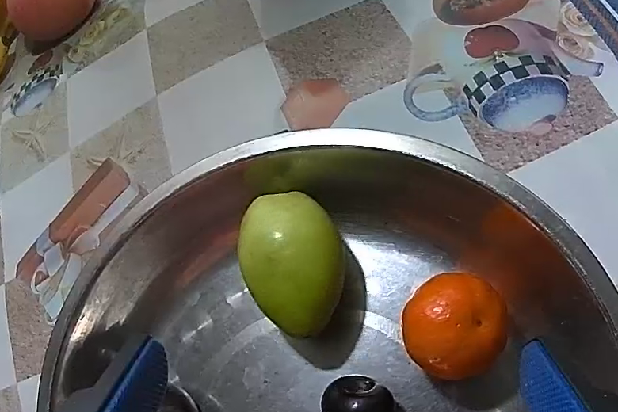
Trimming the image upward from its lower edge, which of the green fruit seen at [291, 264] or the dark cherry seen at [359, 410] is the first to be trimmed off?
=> the dark cherry
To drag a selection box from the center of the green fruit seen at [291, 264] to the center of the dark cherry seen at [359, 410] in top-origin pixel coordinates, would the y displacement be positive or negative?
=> positive
